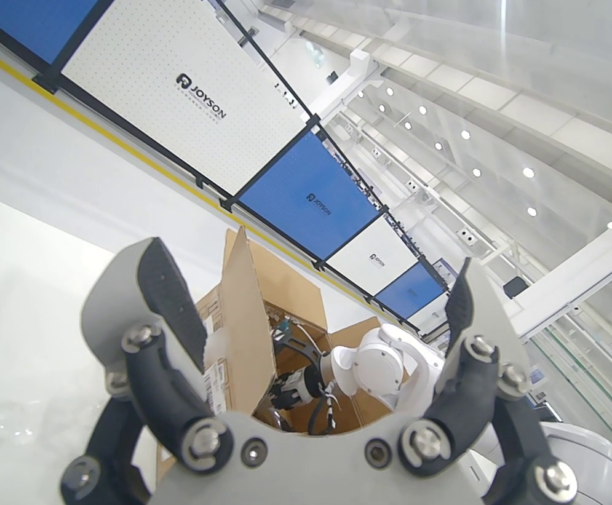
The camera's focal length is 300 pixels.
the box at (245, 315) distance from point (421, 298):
548 cm
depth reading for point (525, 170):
643 cm
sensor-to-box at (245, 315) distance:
38 cm
